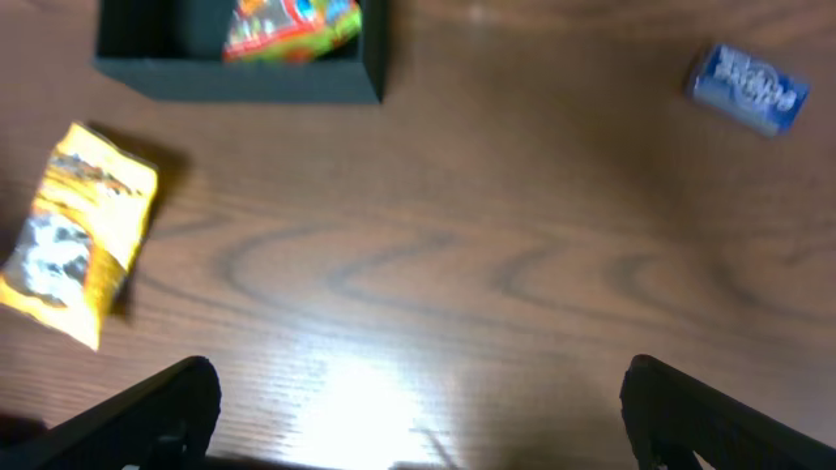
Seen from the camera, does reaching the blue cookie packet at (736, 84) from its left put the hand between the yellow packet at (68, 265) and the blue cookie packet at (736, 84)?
yes
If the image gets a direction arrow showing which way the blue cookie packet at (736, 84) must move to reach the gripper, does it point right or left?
left
